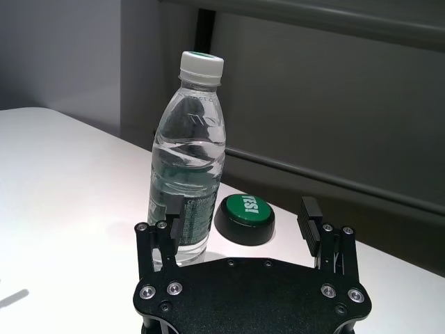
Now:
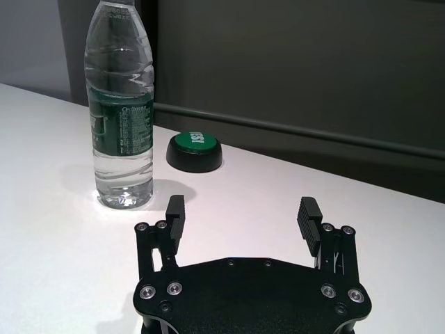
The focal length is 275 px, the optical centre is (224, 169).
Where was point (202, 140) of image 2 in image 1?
[256, 210]
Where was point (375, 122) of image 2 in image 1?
[434, 182]
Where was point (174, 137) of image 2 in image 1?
[226, 200]
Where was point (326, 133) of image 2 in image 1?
[380, 192]
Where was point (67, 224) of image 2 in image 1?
[107, 310]
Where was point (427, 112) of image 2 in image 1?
out of view
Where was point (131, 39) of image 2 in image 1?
[208, 129]
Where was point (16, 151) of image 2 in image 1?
[63, 198]
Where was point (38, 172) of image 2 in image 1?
[82, 229]
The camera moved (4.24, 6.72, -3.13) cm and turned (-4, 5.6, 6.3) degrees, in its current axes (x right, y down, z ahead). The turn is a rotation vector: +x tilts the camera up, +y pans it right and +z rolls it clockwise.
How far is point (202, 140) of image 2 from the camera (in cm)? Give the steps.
In image 1: (256, 210)
Lens distortion: small
With the camera's turn undone = (256, 210) rotated by (4, -5.6, -6.3) degrees = (232, 188)
Parallax in y = 188 - 140 = 48 px
Pixels from centre = 188 - 169 = 19 px
Depth = (focal length × move down - pixels from centre × move ahead) / parallax = (275 × 6.72 - 19 × (-3.13)) / 48 = (1848 - (-59.47)) / 48 = 1907.47 / 48 = 39.7 cm
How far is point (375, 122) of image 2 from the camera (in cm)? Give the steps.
In image 1: (434, 182)
Lens distortion: small
With the camera's turn undone = (434, 182) rotated by (4, -5.6, -6.3) degrees = (394, 142)
Parallax in y = 142 - 122 = 20 px
Pixels from centre = 142 - 169 = -27 px
Depth = (focal length × move down - pixels from centre × move ahead) / parallax = (275 × 6.72 - (-27) × (-3.13)) / 20 = (1848 - 84.51) / 20 = 1763.49 / 20 = 88.2 cm
